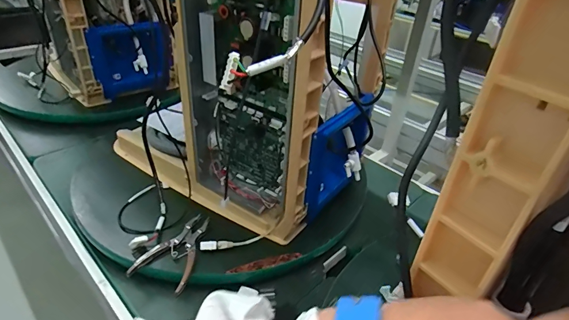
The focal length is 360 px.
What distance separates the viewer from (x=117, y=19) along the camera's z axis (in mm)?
1144

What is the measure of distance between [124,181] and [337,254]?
1.731 feet

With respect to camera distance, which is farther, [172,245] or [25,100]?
[25,100]

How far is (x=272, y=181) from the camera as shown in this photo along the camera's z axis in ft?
2.36

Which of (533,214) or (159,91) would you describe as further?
(159,91)

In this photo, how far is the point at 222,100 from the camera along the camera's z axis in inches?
27.86

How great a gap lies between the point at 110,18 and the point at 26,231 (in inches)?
44.43

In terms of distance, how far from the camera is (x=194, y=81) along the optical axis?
0.69m

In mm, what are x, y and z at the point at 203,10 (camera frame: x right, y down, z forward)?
(-140, -258, 623)

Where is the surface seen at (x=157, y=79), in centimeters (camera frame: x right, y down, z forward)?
(-41.7, -26.4, 118.4)

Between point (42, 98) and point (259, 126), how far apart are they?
90.5 cm

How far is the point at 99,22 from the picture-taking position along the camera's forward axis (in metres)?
1.09

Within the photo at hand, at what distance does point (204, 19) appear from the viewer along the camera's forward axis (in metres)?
0.61

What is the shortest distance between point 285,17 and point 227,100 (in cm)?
23.0

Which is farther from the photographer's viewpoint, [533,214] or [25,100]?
[25,100]

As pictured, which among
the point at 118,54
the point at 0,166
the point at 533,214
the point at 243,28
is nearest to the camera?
the point at 533,214

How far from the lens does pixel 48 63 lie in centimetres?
120.4

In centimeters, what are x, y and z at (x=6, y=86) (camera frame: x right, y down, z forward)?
(-94.6, -25.1, 122.6)

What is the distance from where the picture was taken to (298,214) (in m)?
0.69

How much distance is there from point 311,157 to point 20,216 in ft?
5.25

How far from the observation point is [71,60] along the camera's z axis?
1.20m

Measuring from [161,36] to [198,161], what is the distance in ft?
1.92

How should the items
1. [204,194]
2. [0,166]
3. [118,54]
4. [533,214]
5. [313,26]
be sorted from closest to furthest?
[533,214] → [313,26] → [204,194] → [118,54] → [0,166]
